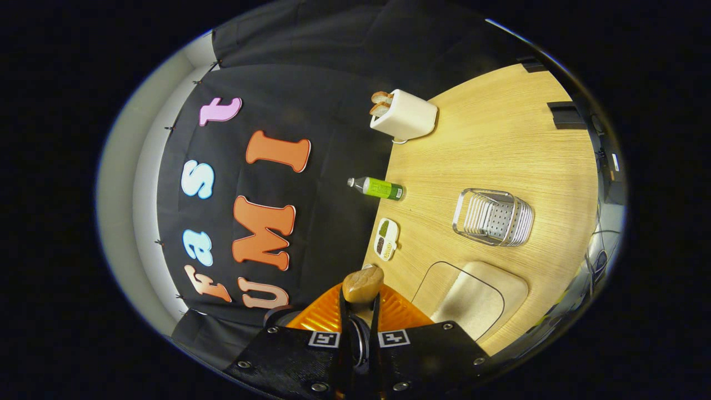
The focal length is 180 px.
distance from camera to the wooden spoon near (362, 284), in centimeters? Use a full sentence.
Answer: Measured from the camera, the wooden spoon near (362, 284) is 10.8 centimeters away.
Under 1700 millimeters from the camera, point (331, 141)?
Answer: yes
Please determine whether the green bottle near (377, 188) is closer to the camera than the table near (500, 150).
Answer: no
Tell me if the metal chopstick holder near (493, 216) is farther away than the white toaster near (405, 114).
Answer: no
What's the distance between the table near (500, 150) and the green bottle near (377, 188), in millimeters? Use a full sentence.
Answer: In the real scene, the table near (500, 150) and the green bottle near (377, 188) are separated by 375 millimeters, point to point.
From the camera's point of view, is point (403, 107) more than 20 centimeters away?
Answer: yes
